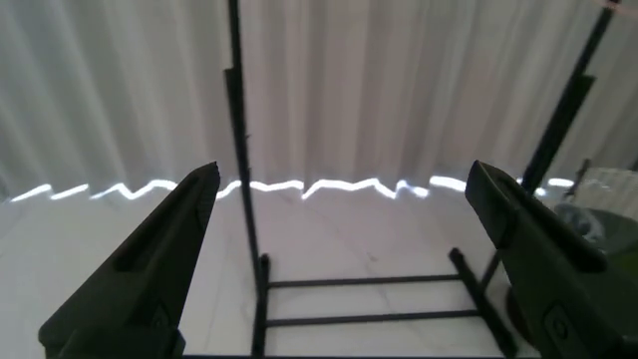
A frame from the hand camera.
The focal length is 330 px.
Do you think the point at (403,285) or the point at (362,108) is closer to the camera? the point at (403,285)
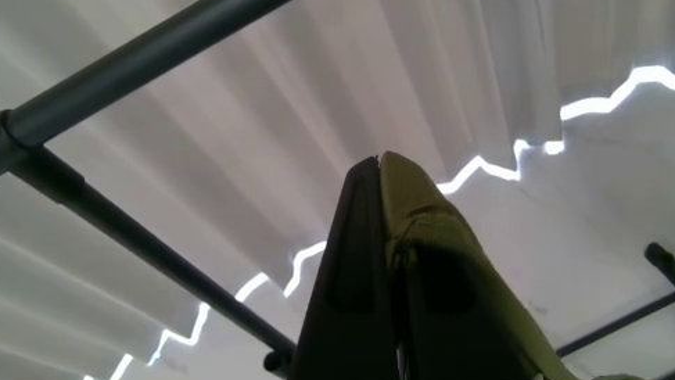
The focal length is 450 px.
Do you think the point at (191,340) or the point at (496,133) is closer to the camera? the point at (496,133)
